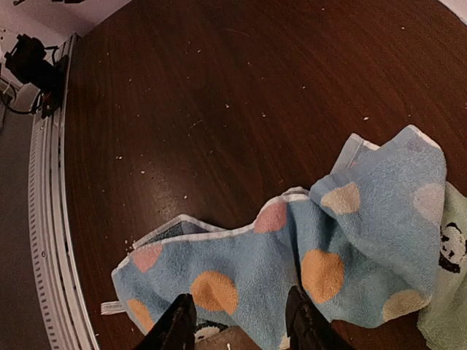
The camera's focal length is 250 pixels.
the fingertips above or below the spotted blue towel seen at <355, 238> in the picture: below
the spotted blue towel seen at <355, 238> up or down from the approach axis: down
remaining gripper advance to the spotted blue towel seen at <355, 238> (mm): 67
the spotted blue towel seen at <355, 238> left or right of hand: right
